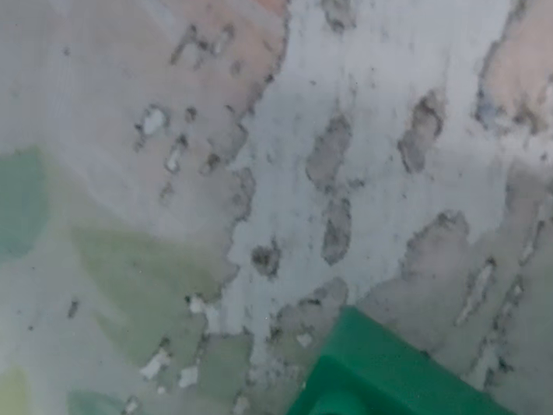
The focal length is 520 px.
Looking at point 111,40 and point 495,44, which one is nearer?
point 495,44

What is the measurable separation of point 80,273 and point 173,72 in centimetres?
4.2

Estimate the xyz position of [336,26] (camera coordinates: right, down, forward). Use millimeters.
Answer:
(10, -27, 85)

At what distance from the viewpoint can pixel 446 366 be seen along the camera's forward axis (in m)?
0.09

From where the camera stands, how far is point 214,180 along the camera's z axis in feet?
0.32

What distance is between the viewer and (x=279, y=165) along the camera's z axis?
93mm

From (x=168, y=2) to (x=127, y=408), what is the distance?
73 millimetres

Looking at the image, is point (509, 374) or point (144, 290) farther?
point (144, 290)

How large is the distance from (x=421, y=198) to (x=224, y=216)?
0.116 feet

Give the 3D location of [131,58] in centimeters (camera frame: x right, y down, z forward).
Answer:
(-2.3, -2.3, 9.9)

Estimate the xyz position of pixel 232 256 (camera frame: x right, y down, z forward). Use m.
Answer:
(-0.007, 0.009, 0.099)

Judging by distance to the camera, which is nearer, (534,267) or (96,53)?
(534,267)

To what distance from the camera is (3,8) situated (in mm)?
105

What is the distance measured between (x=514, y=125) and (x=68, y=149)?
0.08 m

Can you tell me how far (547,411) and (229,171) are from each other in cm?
6.9

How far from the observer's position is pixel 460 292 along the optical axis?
0.09 m

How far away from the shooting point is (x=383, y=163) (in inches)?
3.39

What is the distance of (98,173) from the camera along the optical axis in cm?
10.5

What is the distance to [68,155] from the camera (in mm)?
106

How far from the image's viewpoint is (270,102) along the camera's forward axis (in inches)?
3.59

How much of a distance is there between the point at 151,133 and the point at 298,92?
28 mm
